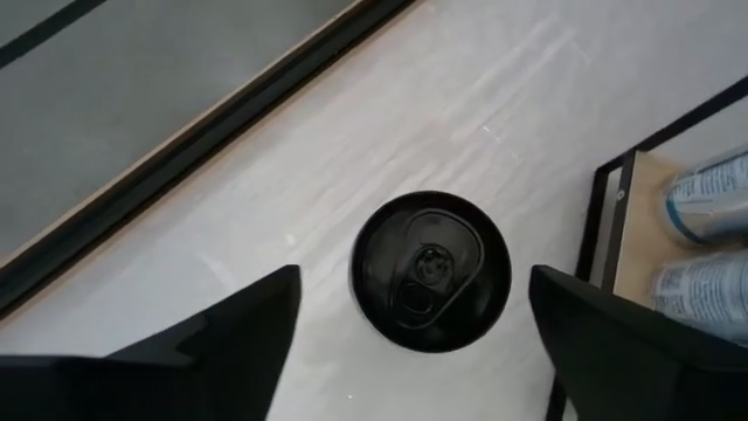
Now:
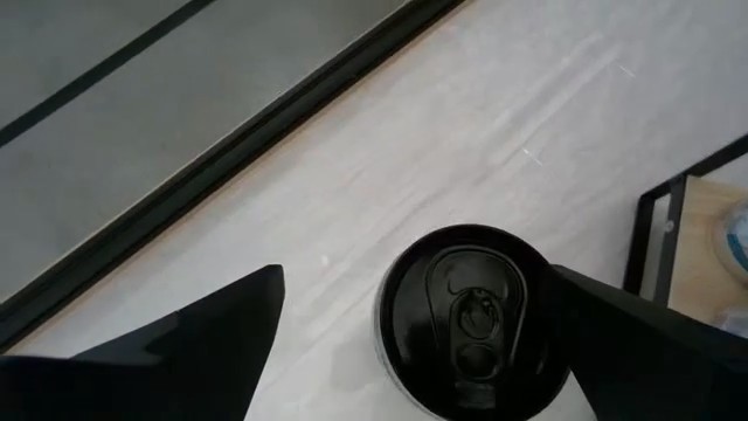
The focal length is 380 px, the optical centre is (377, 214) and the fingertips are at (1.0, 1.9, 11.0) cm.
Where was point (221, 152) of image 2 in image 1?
[203, 130]
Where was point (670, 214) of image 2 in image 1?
[621, 185]
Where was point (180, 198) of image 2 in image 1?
[161, 177]
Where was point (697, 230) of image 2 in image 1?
[642, 198]
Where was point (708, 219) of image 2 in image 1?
[652, 188]
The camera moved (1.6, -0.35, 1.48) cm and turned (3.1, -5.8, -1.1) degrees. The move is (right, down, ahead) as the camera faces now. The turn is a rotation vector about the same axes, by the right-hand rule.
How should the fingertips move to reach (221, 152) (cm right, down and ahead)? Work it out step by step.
Same point in image 1: (203, 130)
Lens distortion: small
Corrected for the turn = (203, 130) rotated by (-3.1, 5.8, 1.1) degrees = (250, 151)
Disparity in x = 250 - 221 = 29 px
Pixels from centre = 250 - 377 = -127 px
Depth = (focal length × move right - pixels from centre × move ahead) / disparity = (380 × 1.6 - (-127) × 1.48) / 29 = (608 - (-187.96)) / 29 = 795.96 / 29 = 27.4 cm
Right of the camera = (x - centre x) × depth / focal length = (221 - 377) × 27.4 / 380 = -11.2 cm
Down from the camera = (y - centre y) × depth / focal length = (152 - 214) × 27.4 / 380 = -4.5 cm
From the fingertips = (right, down, depth) - fingertips = (-11.2, -4.5, 27.4) - (1.0, 1.9, 11.0) = (-12.2, -6.4, 16.4) cm
Would closing now pinch that exact spot? no
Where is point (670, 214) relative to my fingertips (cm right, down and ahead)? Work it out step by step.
Same point in image 1: (621, 185)
Lens distortion: small
Corrected for the turn = (621, 185) rotated by (-3.1, 5.8, 1.1) degrees = (679, 210)
Disparity in x = 679 - 670 = 9 px, too small to triangulate
Estimated depth ≈ 22.3 cm
Right of the camera ≈ 17.4 cm
Down from the camera ≈ 0.0 cm
From the fingertips = (right, down, depth) - fingertips = (17.4, 0.0, 22.3) - (1.0, 1.9, 11.0) = (16.4, -1.9, 11.3) cm
Would closing now pinch that exact spot? no
